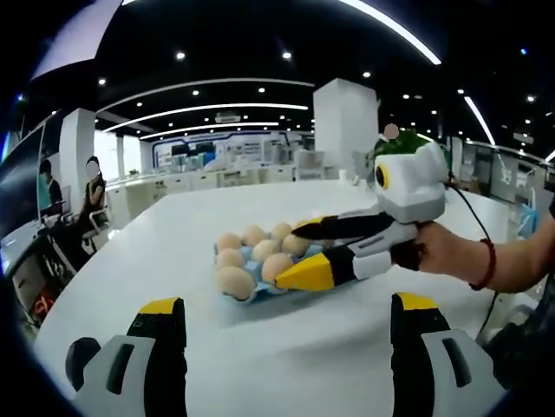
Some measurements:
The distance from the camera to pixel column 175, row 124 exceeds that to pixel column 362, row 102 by 2.07 m.
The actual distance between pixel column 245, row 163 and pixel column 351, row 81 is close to 2.95 m.
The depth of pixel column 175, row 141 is 5.40 m.
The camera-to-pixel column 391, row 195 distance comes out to 0.16 m.
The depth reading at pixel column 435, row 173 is 0.13 m.
